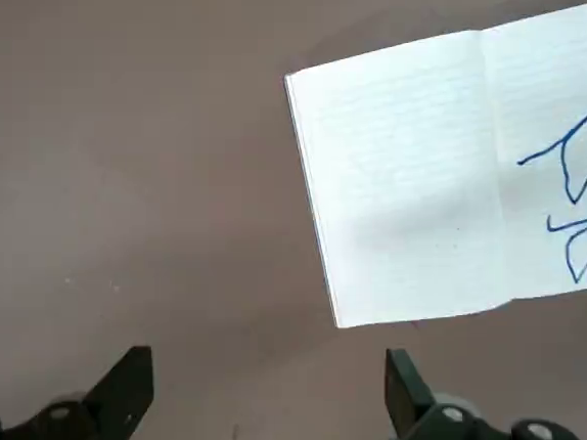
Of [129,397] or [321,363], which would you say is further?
[321,363]

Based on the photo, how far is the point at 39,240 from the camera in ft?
1.134

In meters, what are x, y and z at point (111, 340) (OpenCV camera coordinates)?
(-0.166, 0.110, 0.360)

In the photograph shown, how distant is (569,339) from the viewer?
32.8 centimetres

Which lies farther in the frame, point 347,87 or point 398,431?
point 347,87

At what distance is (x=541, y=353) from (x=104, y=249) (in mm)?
384

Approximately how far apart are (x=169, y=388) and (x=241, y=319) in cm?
10.0

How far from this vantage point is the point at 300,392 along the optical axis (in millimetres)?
356

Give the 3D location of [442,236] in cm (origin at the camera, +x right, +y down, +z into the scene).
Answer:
(11.8, 1.3, 31.5)

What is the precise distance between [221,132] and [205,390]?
0.233 metres

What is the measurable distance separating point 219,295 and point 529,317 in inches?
10.29

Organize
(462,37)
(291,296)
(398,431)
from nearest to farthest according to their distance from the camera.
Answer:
(398,431), (462,37), (291,296)

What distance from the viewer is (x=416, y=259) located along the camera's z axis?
1.051 ft

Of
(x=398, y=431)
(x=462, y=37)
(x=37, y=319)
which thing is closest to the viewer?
(x=398, y=431)

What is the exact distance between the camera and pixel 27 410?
0.381 m

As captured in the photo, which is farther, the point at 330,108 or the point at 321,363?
the point at 321,363

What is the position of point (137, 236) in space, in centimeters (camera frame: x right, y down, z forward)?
(-13.4, 1.5, 33.9)

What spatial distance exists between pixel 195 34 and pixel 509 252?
0.982 ft

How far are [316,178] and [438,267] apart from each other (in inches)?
4.80

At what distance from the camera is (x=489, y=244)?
0.314m

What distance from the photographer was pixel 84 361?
1.200 feet

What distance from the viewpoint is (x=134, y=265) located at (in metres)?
0.344

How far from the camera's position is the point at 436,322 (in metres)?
0.334
